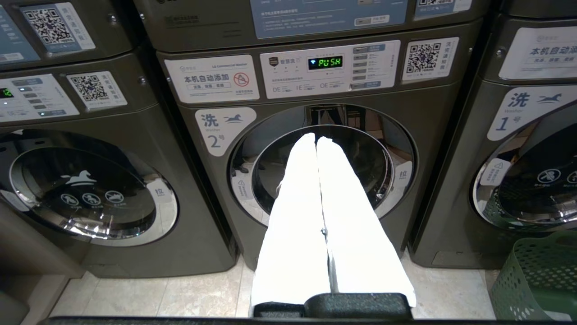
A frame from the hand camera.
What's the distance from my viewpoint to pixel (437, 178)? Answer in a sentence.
The range from the camera to pixel (437, 178) is 36.5 in.

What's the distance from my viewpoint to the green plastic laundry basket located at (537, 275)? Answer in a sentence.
The range from the camera to the green plastic laundry basket located at (537, 275) is 42.4 in.

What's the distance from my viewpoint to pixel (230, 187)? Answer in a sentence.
The range from the camera to pixel (230, 187) is 35.3 in.

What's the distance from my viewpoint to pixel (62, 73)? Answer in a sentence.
The range from the camera to pixel (62, 73) is 24.9 in.

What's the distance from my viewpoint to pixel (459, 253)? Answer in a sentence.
The range from the camera to pixel (459, 253) is 44.7 in.

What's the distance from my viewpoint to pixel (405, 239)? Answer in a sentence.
The range from the camera to pixel (405, 239) is 44.7 in.

